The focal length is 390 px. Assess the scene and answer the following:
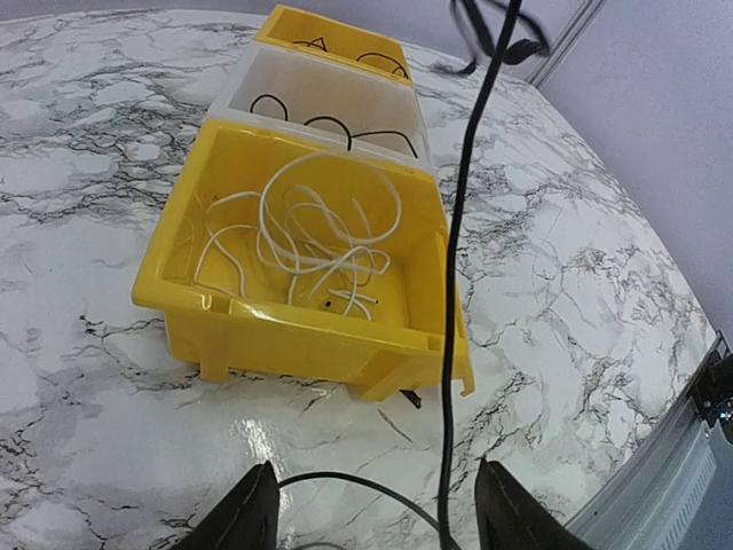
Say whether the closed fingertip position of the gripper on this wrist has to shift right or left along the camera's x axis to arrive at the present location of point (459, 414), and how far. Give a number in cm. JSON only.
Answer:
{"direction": "right", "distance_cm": 5.6}

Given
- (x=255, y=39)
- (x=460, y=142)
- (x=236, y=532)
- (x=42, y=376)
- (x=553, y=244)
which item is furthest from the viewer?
(x=460, y=142)

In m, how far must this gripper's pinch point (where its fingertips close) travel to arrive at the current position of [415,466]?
0.13

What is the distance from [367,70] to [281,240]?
0.524ft

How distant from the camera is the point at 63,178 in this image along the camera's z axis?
0.21 m

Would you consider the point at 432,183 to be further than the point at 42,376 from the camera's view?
Yes

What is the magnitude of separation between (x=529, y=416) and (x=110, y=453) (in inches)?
10.67

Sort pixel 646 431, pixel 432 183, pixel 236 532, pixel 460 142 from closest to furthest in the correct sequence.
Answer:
pixel 236 532 → pixel 432 183 → pixel 646 431 → pixel 460 142

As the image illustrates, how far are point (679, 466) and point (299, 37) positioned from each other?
62.2 cm

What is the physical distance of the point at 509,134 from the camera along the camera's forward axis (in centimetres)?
53.2

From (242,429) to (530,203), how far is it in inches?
15.65

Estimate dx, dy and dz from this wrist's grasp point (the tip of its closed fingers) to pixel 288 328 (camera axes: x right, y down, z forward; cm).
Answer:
(-3.3, -3.6, 4.9)

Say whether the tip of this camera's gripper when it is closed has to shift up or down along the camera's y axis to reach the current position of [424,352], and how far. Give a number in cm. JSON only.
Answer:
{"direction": "up", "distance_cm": 2.4}

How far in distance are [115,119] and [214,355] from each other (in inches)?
9.76

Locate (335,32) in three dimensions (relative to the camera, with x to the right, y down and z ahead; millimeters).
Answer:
(-41, -262, 348)

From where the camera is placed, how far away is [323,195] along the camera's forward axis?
229 mm

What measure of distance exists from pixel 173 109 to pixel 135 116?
3.6 cm

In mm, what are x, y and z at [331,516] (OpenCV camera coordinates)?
(-22, 122, 176)

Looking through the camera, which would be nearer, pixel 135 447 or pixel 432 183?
pixel 135 447

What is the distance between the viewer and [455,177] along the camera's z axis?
394 millimetres

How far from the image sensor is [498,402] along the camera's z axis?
0.841ft

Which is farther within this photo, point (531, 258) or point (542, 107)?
point (542, 107)

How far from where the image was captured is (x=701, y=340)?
47.4cm

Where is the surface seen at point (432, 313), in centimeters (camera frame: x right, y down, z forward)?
(3.6, 1.9, 23.8)

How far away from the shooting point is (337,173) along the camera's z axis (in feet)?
0.71

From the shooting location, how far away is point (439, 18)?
0.61 meters

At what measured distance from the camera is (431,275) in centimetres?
24.8
